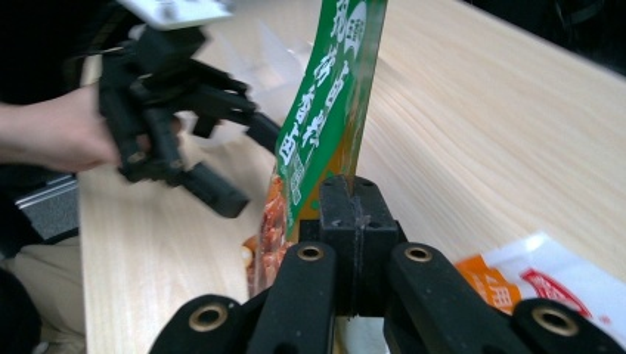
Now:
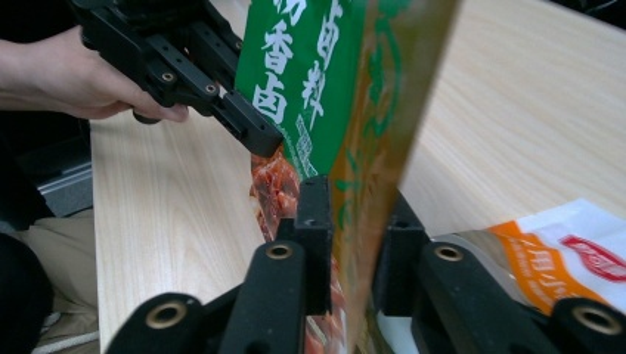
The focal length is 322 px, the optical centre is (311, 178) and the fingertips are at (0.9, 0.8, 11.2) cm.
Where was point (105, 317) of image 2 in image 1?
[93, 351]
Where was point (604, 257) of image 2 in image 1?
[558, 291]
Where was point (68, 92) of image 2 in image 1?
[54, 150]
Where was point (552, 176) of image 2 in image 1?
[516, 210]
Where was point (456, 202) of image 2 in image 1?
[428, 236]
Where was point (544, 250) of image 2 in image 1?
[504, 286]
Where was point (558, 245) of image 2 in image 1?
[518, 280]
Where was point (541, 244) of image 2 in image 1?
[502, 279]
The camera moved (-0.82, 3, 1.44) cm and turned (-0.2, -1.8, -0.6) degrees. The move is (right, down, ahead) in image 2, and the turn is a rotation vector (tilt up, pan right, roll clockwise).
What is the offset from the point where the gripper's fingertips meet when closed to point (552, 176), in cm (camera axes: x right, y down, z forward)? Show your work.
Match in image 1: (516, 210)
Lens distortion: small
Corrected for the turn = (516, 210) rotated by (0.2, 1.8, 0.6) degrees = (530, 212)
Shift in y = 212 − 176 = 36 px
Pixels from centre = 212 − 178 = 34 px
Depth = (focal length × move down − pixels from centre × move ahead) ÷ shift = (322 × 3 − 34 × 1.44) ÷ 36 = (966 − 48.96) ÷ 36 = 917.04 ÷ 36 = 25.5 cm
Right of the camera ≈ 19.4 cm
Down from the camera ≈ -0.1 cm
From the fingertips = (right, down, depth) − fingertips = (19.4, -0.1, 25.5) − (0.9, 0.8, 11.2) = (18.5, -0.9, 14.3) cm
Between the fingers? no
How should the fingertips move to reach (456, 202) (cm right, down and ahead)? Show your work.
Match in image 1: (428, 236)
Lens distortion: small
Corrected for the turn = (428, 236) rotated by (0.2, 1.8, 0.6) degrees = (439, 237)
Shift in y = 237 − 202 = 35 px
Pixels from centre = 237 − 178 = 59 px
Depth = (focal length × move down − pixels from centre × move ahead) ÷ shift = (322 × 3 − 59 × 1.44) ÷ 35 = (966 − 84.96) ÷ 35 = 881.04 ÷ 35 = 25.2 cm
Right of the camera ≈ 11.5 cm
Down from the camera ≈ 2.0 cm
From the fingertips = (right, down, depth) − fingertips = (11.5, 2.0, 25.2) − (0.9, 0.8, 11.2) = (10.6, 1.2, 14.0) cm
Between the fingers? no
